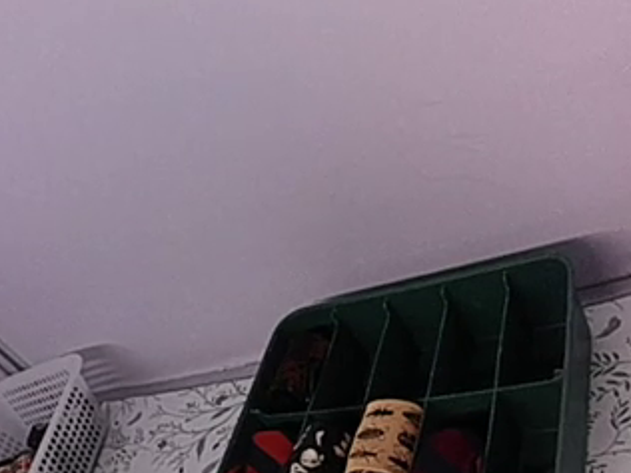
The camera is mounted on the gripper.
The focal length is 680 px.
1. What's the depth to point [168, 38]?
A: 0.262 m
B: 0.125 m
C: 0.547 m
D: 1.144 m
C
2. Judging from the image, how far is point [98, 244] from point [630, 322]?
A: 0.563 m
B: 0.271 m
A
3. Estimate the distance from the camera to point [630, 322].
A: 0.324 m
B: 0.540 m
B
4. How much larger is the depth of point [98, 64] than that of point [508, 10]?
A: 0.075 m
B: 0.126 m
B
5. depth of point [372, 168]
A: 0.585 m
B: 5.781 m
C: 2.694 m
D: 1.255 m
A
